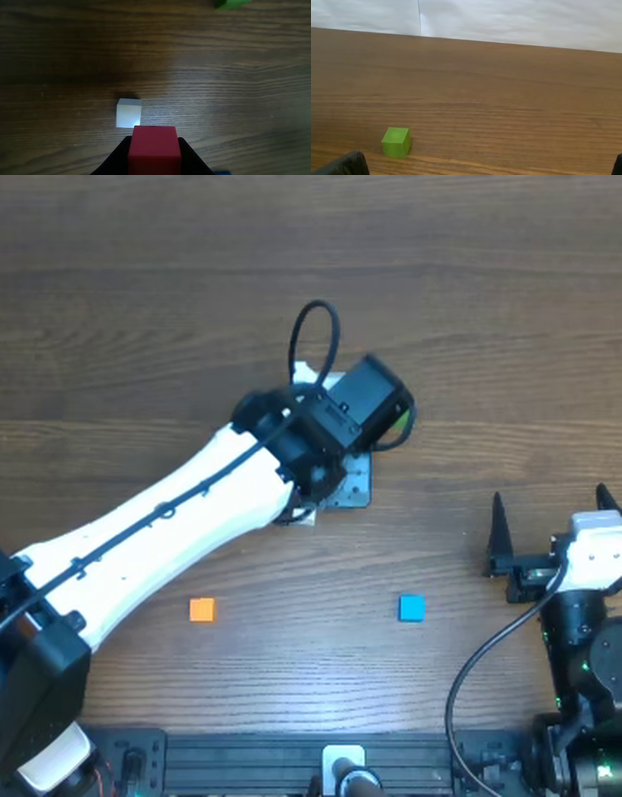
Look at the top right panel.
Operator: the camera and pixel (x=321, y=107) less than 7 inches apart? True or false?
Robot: false
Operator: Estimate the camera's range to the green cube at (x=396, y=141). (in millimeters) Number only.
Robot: 313
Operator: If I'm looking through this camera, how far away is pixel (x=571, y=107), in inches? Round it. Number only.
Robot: 16
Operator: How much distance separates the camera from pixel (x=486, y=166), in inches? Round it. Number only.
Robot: 12
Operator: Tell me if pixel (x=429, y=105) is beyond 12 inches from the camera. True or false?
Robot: true
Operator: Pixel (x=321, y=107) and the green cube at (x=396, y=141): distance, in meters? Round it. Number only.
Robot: 0.18
